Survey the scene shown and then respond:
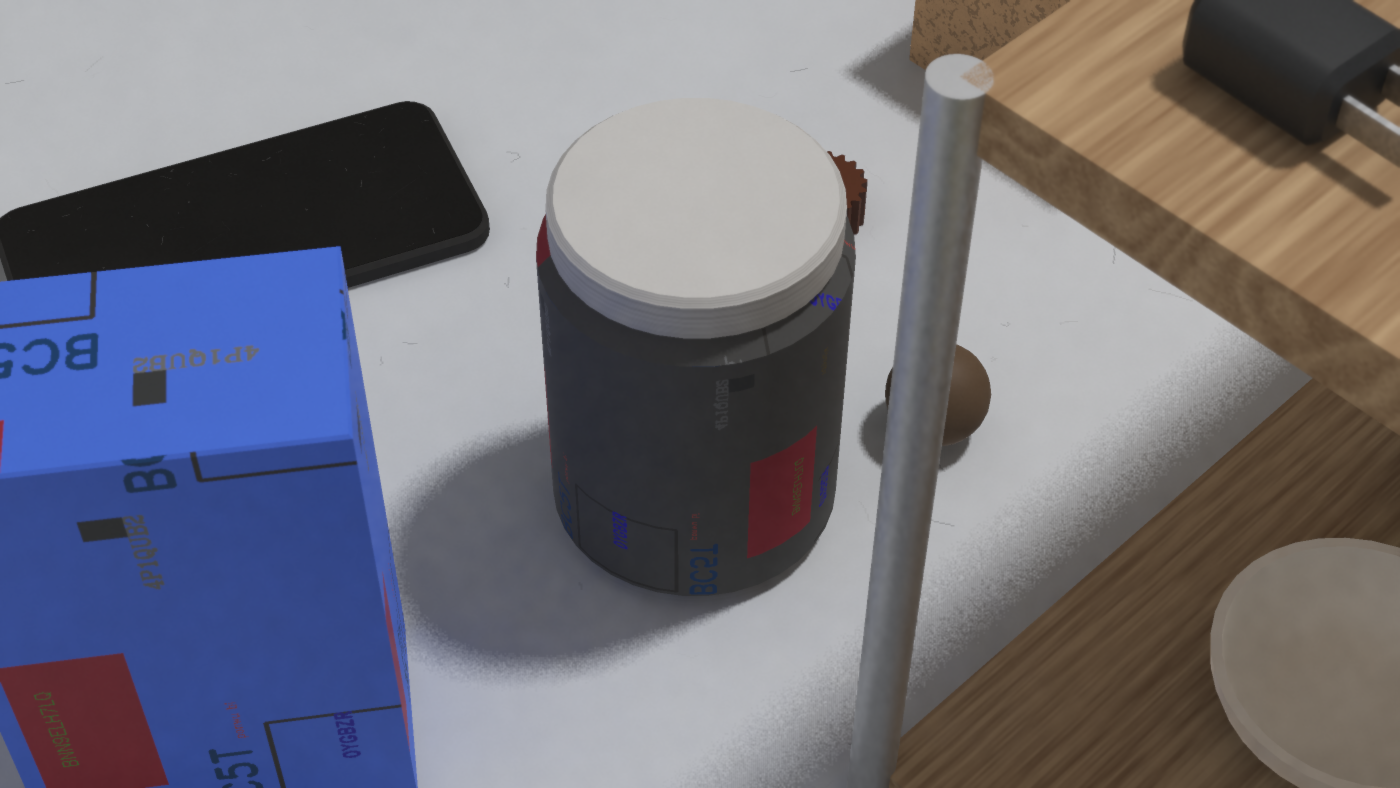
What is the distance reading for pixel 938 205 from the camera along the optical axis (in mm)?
415

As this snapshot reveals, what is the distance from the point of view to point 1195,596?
0.617 m

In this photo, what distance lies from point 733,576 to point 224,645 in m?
0.161

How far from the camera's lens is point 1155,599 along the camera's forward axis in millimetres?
616

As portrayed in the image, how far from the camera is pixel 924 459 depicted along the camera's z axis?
0.474 m

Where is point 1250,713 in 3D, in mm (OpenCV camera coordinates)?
(148, 86, 582)

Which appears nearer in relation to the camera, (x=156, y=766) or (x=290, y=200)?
(x=156, y=766)

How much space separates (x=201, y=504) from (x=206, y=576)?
0.027 meters

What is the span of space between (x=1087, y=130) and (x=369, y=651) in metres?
0.235

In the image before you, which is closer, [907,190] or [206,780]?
[206,780]

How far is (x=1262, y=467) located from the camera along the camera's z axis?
2.126 ft

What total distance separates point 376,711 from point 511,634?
0.080 meters

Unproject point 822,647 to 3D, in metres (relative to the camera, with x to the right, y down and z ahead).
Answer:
(0.035, 0.073, 0.624)

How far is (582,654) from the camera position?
0.621 m

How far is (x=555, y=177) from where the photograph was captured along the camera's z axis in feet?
1.865

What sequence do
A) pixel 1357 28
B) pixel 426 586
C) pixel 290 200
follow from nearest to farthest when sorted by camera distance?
pixel 1357 28, pixel 426 586, pixel 290 200

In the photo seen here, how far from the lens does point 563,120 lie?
770mm
